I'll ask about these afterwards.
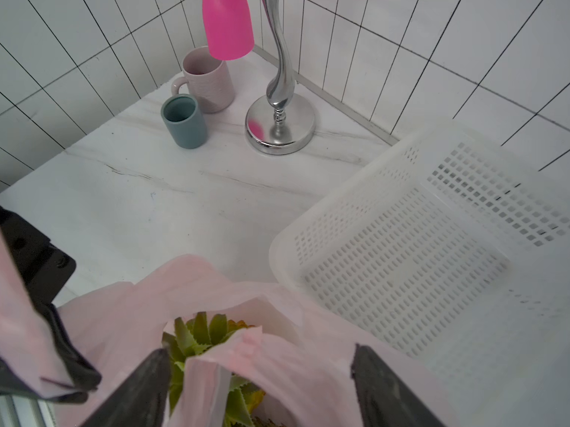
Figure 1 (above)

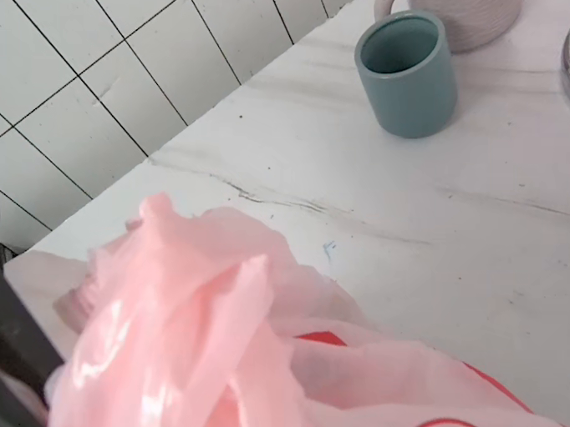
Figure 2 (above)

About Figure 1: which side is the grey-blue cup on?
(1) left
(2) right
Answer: (1) left
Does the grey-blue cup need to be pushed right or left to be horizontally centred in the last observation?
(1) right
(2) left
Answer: (2) left
